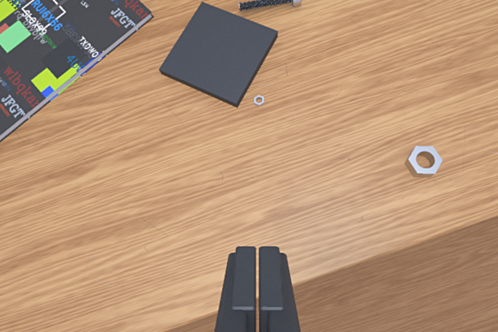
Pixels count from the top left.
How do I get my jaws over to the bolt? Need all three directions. Move the gripper 18 millimeters to the right, 81 millimeters up and 347 millimeters forward.
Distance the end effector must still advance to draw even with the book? Looks like 338 millimeters.
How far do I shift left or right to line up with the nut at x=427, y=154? 155 millimeters to the right or so.
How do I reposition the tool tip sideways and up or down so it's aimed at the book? The move is 255 millimeters to the left and 32 millimeters up.
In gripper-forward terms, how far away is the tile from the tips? I'd say 315 millimeters.
